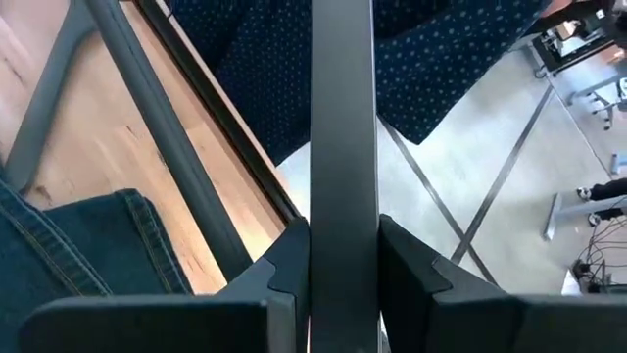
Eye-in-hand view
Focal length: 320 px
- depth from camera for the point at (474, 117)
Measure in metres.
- 2.711 m
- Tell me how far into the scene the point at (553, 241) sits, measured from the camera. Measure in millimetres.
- 2723 mm
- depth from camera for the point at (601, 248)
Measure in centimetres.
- 289.3 cm
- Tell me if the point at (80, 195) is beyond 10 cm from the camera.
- Yes
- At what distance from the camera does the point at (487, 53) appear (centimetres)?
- 36.1 cm
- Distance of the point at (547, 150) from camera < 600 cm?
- Yes
